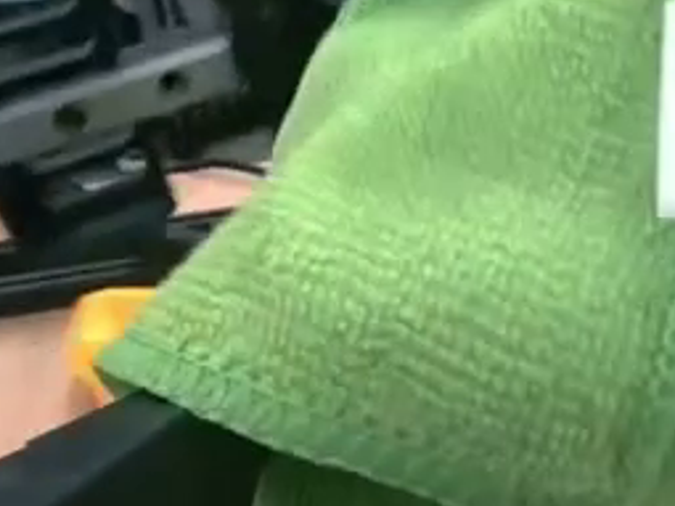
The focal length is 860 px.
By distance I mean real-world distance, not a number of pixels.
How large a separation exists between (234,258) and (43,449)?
0.024m

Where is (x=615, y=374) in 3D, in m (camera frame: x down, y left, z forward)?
(0.011, -0.025, 0.074)

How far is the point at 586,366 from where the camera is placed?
0.243 feet

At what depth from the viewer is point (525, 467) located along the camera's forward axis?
2.94 inches

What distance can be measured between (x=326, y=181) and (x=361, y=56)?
0.086 ft

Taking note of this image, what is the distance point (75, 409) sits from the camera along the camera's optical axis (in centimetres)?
52.9

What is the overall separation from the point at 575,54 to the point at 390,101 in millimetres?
20

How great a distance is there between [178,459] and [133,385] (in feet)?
0.035

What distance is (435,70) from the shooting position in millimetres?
91

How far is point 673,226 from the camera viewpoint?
76 millimetres

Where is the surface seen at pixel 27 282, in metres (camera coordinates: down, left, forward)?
(0.019, 0.201, 0.624)

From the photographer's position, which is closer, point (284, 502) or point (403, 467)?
point (403, 467)

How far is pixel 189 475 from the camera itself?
8.8 cm

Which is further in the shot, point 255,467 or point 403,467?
point 255,467

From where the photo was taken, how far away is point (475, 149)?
0.284ft

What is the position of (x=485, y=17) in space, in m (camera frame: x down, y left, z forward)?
(-0.026, -0.016, 0.092)

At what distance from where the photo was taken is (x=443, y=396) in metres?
0.077

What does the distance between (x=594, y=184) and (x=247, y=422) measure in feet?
0.131

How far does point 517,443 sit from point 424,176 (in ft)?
0.093

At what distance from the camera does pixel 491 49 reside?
8.9cm
